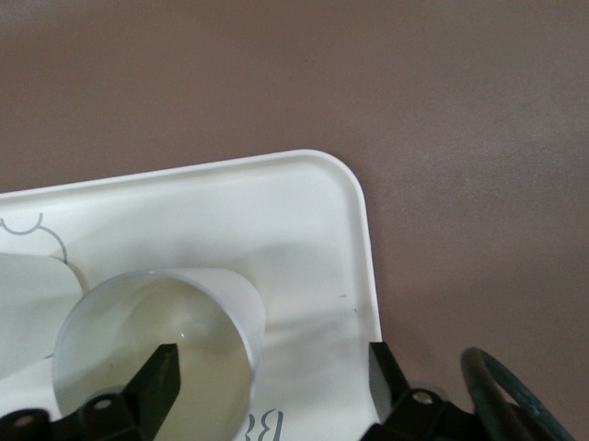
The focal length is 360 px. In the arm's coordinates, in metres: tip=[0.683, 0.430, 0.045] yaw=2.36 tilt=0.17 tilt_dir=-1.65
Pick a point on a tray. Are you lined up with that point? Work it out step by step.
Tray: at (304, 211)
Going straight down, the gripper lands at: (273, 351)
Error right in the image: about 0.012 m
Error up in the image: about 0.066 m
Image right, in the arm's axes = (cos(yaw), sin(yaw)) = (cos(2.36), sin(2.36)) = (-0.710, 0.704)
Image up, in the arm's axes = (-sin(yaw), cos(yaw)) = (-0.704, -0.710)
Move = error right * image right + error up * image up = 0.012 * (-0.710, 0.704) + 0.066 * (-0.704, -0.710) = (-0.055, -0.038) m
Goal = tip + move = (0.683, 0.430) + (-0.055, -0.038) = (0.628, 0.392) m
Distance to move = sqrt((-0.055)^2 + (-0.038)^2) = 0.067 m
Lined up (within 0.02 m)? 0.067 >= 0.02, so no
